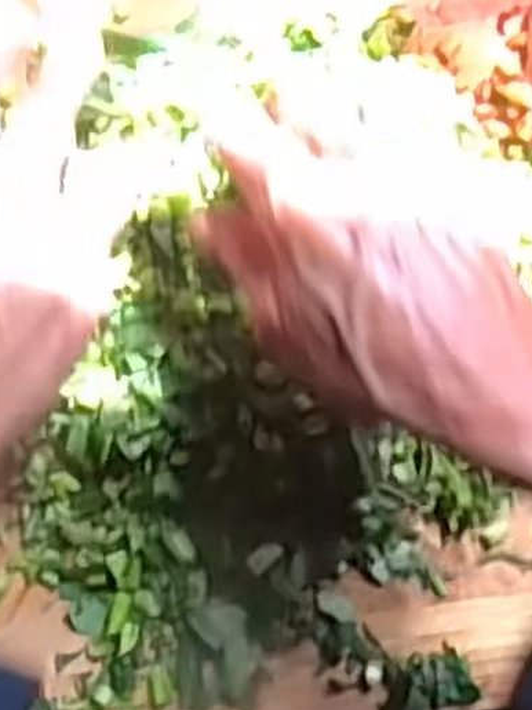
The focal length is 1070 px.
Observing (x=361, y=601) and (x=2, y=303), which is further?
(x=361, y=601)

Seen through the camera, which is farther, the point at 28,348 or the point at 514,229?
the point at 514,229

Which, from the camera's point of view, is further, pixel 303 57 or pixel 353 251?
pixel 303 57

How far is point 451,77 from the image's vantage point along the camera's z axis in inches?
17.74

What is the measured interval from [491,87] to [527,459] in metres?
0.231

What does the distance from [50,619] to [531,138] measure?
0.275 m

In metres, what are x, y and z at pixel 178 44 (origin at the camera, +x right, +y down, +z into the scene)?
(-0.036, -0.127, 0.431)

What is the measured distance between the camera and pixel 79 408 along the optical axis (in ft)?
1.310

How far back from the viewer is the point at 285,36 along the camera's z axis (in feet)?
1.446

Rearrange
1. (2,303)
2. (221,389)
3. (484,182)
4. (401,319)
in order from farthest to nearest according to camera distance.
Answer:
(484,182), (221,389), (2,303), (401,319)

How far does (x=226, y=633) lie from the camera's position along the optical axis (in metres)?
0.402

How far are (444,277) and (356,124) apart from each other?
16.1 cm

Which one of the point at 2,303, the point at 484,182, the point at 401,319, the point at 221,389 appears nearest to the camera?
the point at 401,319

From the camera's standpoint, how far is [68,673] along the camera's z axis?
40.9 centimetres

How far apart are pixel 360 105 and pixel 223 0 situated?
0.258 ft

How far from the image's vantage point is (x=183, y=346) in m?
0.392

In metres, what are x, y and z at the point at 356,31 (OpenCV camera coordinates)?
(0.038, -0.137, 0.445)

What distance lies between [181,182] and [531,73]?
0.165 meters

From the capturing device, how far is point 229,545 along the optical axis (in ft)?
1.342

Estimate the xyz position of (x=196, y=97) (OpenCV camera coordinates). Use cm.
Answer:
(-2.8, -10.4, 42.6)

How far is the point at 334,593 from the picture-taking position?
418mm

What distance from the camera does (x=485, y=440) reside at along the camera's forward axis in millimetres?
281

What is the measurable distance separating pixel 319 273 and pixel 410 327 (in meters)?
0.029
